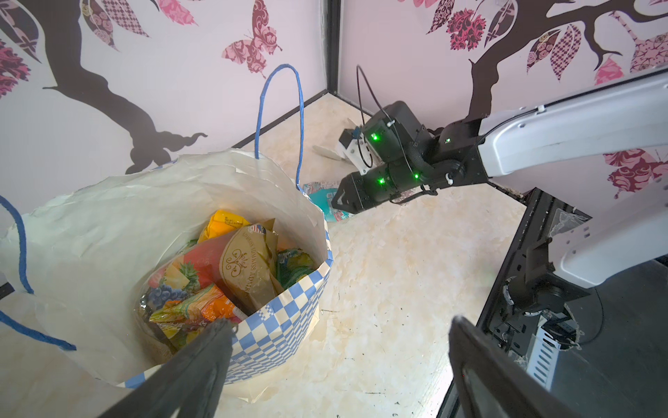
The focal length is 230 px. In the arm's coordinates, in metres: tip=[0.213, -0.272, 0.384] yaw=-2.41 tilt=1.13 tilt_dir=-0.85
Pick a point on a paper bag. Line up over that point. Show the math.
Paper bag: pixel (285, 318)
Where the gripper would land: (331, 378)
Gap right in the image ≈ -0.046 m
Gap up in the image ≈ 0.036 m
Image right, in the arm's axes = (cos(yaw), sin(yaw)) = (cos(-2.41), sin(-2.41)) = (-0.744, -0.668)
Image up, in the arm's axes = (-sin(yaw), cos(yaw)) = (0.668, -0.744)
Move = gap right · image right + gap up · image up = -0.046 · (-0.744, -0.668) + 0.036 · (0.668, -0.744) = (0.058, 0.004) m
Goal = tip + move = (0.213, -0.272) + (0.058, 0.004) = (0.271, -0.268) m
Distance to move = √(0.058² + 0.004²) = 0.058 m
Lined up before the move (within 0.02 m)? 0.058 ≥ 0.02, so no
